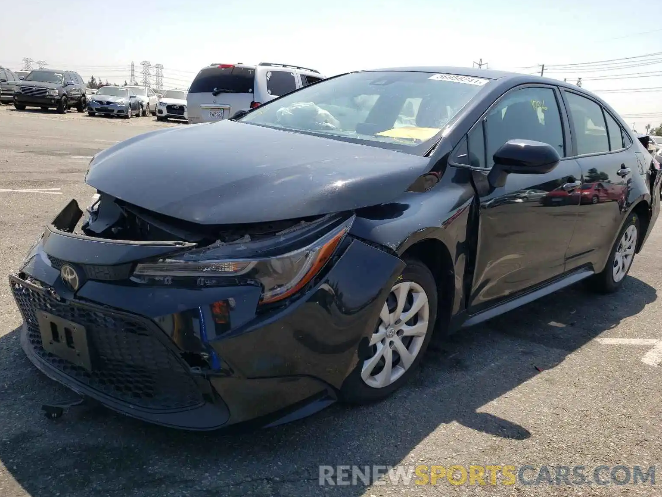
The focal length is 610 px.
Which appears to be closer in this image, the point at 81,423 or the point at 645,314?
the point at 81,423

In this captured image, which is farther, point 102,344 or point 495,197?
point 495,197

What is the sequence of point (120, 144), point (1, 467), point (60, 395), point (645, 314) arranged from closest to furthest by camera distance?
point (1, 467)
point (60, 395)
point (120, 144)
point (645, 314)

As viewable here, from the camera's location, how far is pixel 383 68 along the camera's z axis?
4.06 meters

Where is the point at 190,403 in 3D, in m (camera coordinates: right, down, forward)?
(-0.51, 0.57, 2.22)

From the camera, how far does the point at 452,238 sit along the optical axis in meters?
2.93

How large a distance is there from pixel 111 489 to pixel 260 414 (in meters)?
0.56

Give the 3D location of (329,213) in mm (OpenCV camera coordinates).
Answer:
(-7, -137, 2390)

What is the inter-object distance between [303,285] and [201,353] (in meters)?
0.44

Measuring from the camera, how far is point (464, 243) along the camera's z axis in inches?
119

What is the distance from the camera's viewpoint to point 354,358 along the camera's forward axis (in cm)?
248

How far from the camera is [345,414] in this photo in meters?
2.76

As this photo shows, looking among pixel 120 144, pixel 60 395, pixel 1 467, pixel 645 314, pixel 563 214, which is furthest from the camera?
pixel 645 314

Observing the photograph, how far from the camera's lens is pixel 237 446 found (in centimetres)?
243

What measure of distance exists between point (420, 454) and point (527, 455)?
48 centimetres

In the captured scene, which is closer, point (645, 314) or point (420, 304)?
point (420, 304)

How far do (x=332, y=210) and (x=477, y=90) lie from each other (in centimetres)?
147

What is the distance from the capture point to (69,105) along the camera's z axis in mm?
25496

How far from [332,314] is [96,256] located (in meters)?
0.89

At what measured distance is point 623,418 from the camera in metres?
3.03

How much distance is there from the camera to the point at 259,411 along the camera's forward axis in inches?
88.8

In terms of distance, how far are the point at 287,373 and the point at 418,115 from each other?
171cm

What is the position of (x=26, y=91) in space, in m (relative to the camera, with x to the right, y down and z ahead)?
(-11.95, -6.18, 23.84)
